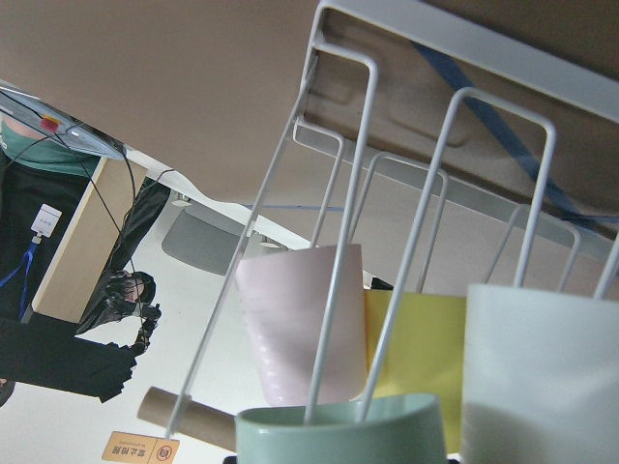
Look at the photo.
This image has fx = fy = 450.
Input: Could you estimate how far the surface at 356,67 is from the camera?
A) 8.1 inches
B) 16.5 inches
Output: A
Input: Work out how far the surface at 460,333 is from the surface at 534,117.
A) 4.4 inches
B) 8.4 inches
C) 1.2 inches
D) 2.3 inches
Output: A
Input: The surface at 45,344 is how far from the camera?
A) 77.1 inches
B) 39.6 inches
Output: B
Input: Identify the one closer to the camera: the surface at 393,248 or the surface at 589,61.
A) the surface at 589,61
B) the surface at 393,248
Output: A
